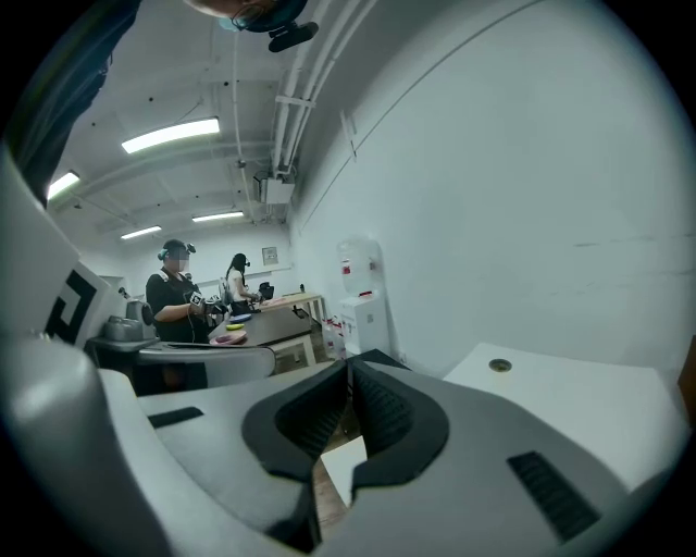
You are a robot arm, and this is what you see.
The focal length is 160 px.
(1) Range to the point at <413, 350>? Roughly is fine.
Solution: 1.10 metres.
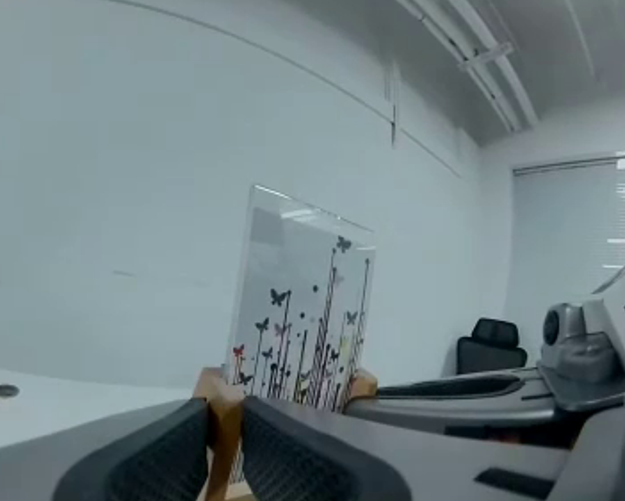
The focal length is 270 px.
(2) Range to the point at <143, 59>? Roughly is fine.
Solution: 0.75 metres.
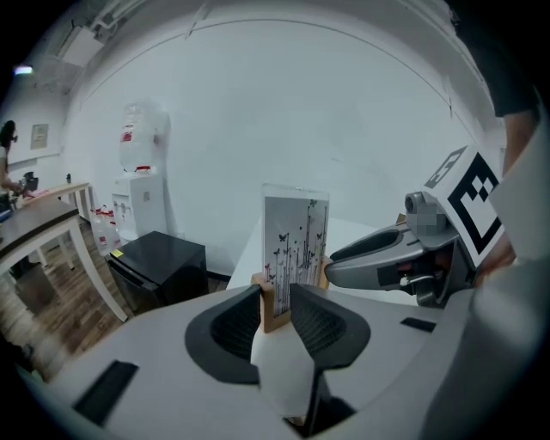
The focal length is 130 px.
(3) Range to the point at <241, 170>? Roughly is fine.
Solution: 0.74 metres.
